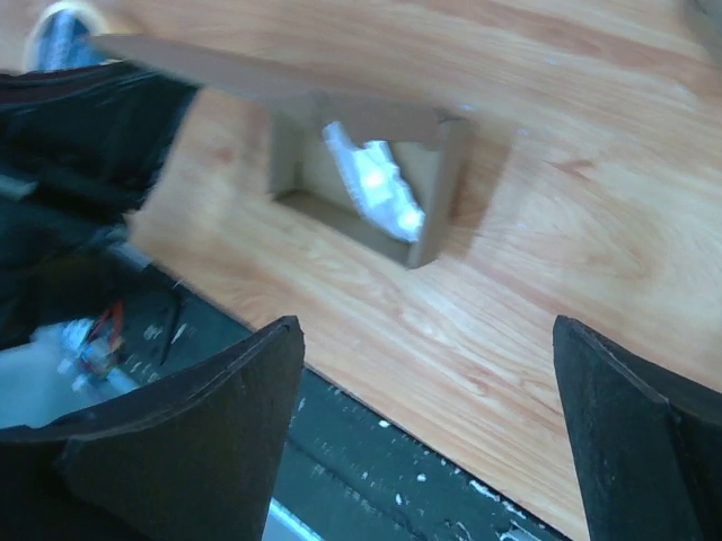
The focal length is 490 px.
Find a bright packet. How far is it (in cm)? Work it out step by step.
Location: (377, 182)
Endpoints: (350, 194), (400, 168)
Span in the image = √((400 - 350)² + (194 - 168)²) = 56 px
True span ≈ 3.8 cm
Depth = focal length × true span / span in the image = 490 × 3.8 / 56 = 33.2 cm
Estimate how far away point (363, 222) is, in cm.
32.7
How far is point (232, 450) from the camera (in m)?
0.10
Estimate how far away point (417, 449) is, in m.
0.33
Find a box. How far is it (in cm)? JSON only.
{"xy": [451, 192], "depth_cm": 29.8}
